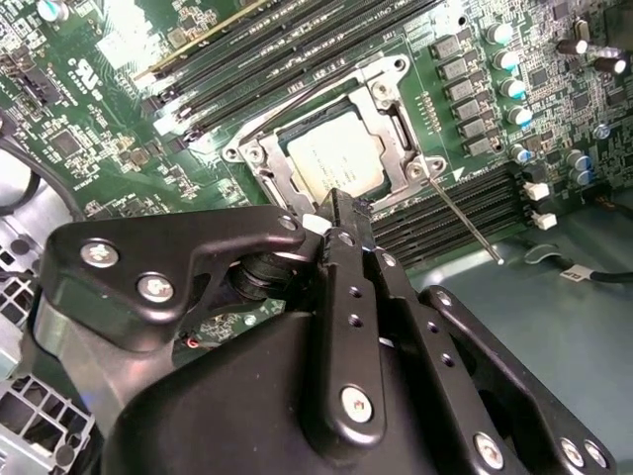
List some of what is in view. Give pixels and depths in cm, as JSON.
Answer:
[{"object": "cpu", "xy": [335, 161], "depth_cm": 19.9}]

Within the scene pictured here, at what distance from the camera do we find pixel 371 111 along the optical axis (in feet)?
0.615

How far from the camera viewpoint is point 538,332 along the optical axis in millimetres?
182

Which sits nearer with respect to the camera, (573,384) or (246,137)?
(573,384)

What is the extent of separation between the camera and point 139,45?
0.587 feet

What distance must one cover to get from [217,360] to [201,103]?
0.505 ft

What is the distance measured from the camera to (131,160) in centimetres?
20.7

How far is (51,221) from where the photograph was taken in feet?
0.786

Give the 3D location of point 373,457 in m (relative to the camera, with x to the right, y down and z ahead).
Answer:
(0.009, 0.036, 0.063)

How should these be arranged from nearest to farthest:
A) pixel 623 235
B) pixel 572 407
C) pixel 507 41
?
pixel 572 407
pixel 507 41
pixel 623 235

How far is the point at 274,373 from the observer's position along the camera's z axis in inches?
2.76

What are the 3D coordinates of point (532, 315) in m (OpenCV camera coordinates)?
(0.107, 0.039, 0.191)

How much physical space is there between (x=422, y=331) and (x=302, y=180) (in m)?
0.129

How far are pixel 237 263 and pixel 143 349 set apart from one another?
0.042 metres

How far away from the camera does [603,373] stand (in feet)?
0.506

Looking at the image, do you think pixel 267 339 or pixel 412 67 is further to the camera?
pixel 412 67

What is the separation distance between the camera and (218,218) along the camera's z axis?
0.326 ft

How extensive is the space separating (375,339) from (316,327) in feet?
0.041
